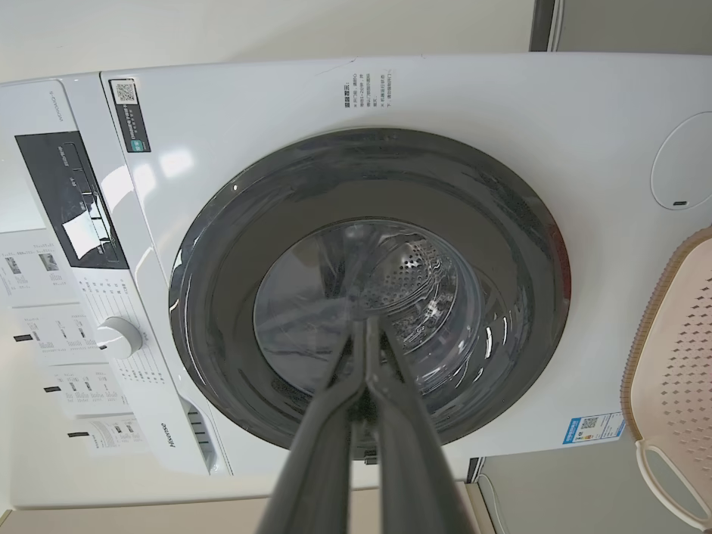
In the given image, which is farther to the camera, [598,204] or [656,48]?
[656,48]

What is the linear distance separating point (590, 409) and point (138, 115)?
0.766 meters

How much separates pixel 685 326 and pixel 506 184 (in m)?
0.283

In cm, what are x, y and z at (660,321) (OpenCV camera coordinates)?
(35.6, 6.4, 41.9)

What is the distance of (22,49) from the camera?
2.082ft

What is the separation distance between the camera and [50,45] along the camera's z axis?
63.6 centimetres

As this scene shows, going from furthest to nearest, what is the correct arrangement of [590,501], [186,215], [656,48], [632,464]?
1. [590,501]
2. [632,464]
3. [656,48]
4. [186,215]

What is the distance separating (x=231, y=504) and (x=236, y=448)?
2.509ft

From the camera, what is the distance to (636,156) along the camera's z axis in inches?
16.05

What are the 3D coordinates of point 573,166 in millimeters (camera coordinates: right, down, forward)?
(246, -113, 410)

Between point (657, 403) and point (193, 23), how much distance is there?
3.031 feet

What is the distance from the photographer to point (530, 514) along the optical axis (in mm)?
1099

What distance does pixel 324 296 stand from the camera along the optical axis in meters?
0.508

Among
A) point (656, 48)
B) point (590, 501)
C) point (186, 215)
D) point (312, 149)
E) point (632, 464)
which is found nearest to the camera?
point (312, 149)

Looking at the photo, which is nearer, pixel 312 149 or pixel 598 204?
pixel 312 149

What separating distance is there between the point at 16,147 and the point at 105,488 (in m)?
1.158

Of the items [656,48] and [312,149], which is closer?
[312,149]

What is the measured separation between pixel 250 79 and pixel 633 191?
1.471 ft

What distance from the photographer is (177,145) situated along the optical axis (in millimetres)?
386

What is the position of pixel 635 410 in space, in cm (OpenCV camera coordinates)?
(35.7, 18.4, 45.7)

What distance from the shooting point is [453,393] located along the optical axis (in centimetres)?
54.2

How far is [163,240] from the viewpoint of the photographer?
1.431 ft

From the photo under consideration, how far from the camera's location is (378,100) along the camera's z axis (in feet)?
1.232
